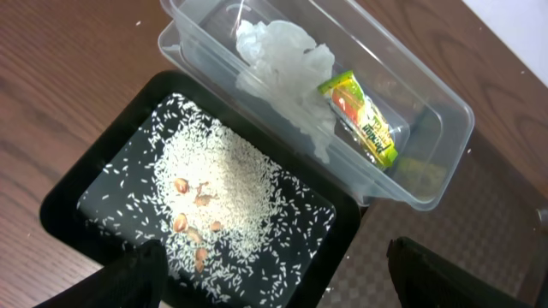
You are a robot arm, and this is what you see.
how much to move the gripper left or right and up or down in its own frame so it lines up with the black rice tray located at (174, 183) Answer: Left 11.0 centimetres; down 8.8 centimetres.
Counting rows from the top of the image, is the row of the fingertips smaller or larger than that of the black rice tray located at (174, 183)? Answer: Larger.
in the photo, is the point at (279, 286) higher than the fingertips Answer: Nope.
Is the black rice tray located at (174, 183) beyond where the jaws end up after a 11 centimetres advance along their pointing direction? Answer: Yep.
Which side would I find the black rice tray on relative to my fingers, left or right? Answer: left
